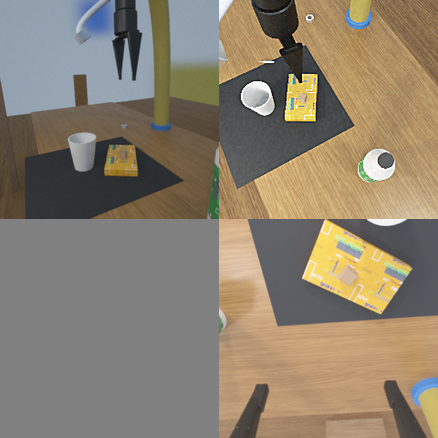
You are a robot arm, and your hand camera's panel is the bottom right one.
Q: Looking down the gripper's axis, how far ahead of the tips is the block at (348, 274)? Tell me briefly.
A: 214 mm ahead.
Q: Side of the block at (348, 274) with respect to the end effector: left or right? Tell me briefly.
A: That's right.
